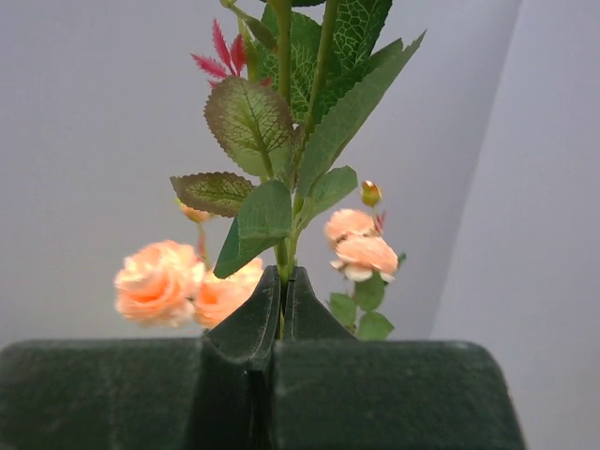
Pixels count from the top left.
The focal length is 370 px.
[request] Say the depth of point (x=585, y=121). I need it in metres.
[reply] 0.468
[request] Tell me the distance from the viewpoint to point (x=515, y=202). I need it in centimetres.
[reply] 57.2
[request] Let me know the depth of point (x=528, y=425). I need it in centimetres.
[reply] 49.7
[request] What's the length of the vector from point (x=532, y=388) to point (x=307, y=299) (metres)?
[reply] 0.538
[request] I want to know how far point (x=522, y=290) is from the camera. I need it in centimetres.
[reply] 53.5
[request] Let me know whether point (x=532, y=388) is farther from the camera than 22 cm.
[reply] Yes
